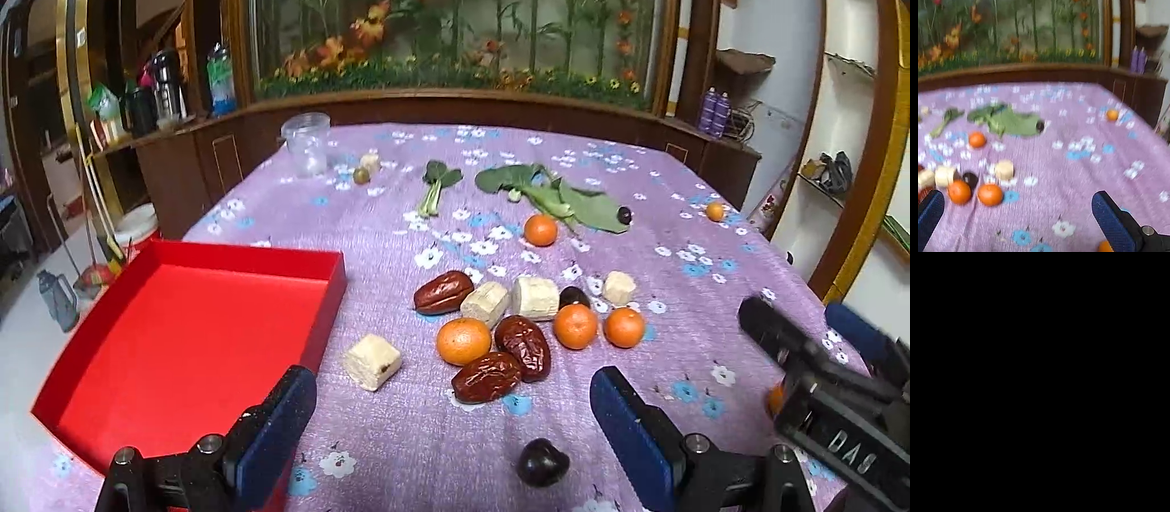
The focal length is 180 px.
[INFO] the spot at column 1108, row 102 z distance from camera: 0.563m.
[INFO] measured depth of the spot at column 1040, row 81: 1.360m.
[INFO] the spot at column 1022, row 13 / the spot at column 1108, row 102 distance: 1.075m.
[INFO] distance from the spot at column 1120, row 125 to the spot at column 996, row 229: 0.378m.
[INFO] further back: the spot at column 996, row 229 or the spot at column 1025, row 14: The spot at column 1025, row 14.
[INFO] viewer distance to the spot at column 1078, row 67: 1.336m.
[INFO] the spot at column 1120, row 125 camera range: 0.433m.
